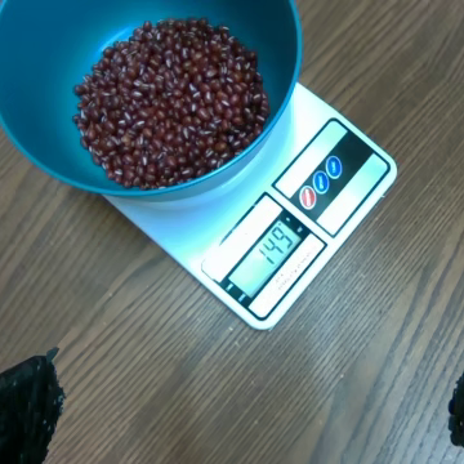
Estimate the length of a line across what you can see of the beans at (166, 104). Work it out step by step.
Physical span ≈ 12.3 cm
Endpoints: (91, 155), (249, 50)
Span in the image = √((249 − 91)² + (155 − 50)²) = 190 px
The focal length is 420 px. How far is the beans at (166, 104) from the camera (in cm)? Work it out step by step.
Distance = focal length × physical span / span in the image = 420 × 12.3 / 190 = 27.2 cm
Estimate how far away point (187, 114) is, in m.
0.259
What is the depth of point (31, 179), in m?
0.313
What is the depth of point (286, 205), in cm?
28.5
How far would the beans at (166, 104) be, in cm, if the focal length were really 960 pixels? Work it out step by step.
Distance = focal length × physical span / span in the image = 960 × 12.3 / 190 = 62.1 cm
